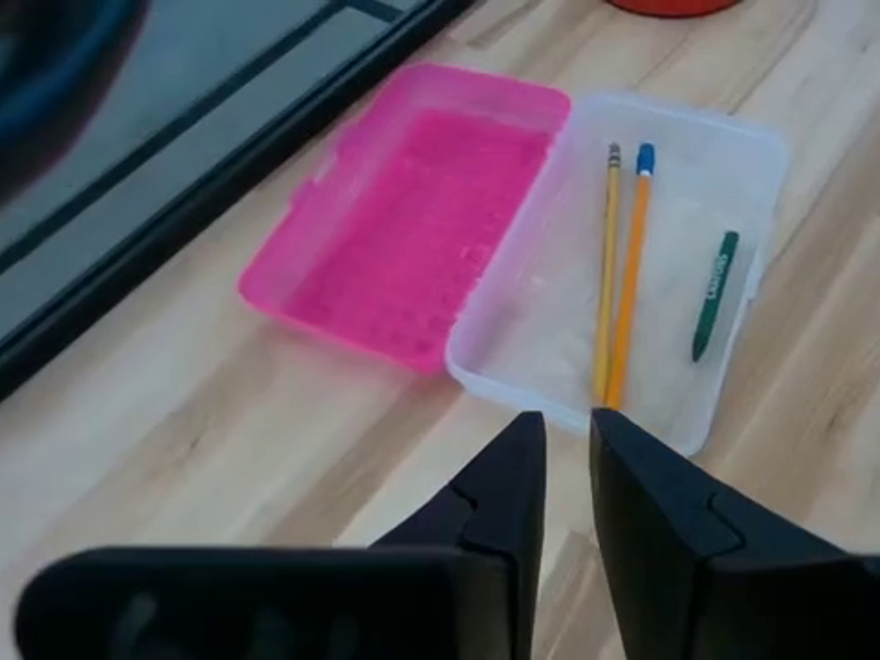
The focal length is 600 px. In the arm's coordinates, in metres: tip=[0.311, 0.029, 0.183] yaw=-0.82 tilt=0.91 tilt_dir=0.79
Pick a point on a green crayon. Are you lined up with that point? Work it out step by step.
Green crayon: at (714, 296)
Spot straight below the gripper: (562, 597)
Gap right in the picture ~ 0.090 m
Gap up in the picture ~ 0.152 m
Picture right, in the arm's axes = (cos(yaw), sin(yaw)) = (cos(-0.82), sin(-0.82)) = (0.682, -0.731)
Picture up, in the arm's axes = (-sin(yaw), cos(yaw)) = (0.731, 0.682)
Move = gap right * picture right + gap up * picture up = 0.090 * (0.682, -0.731) + 0.152 * (0.731, 0.682) = (0.172, 0.038) m
Target = tip + move = (0.311, 0.029) + (0.172, 0.038) = (0.483, 0.067) m
Length of the move = sqrt(0.172**2 + 0.038**2) = 0.176 m
Lined up (within 0.02 m)? 0.176 >= 0.02, so no
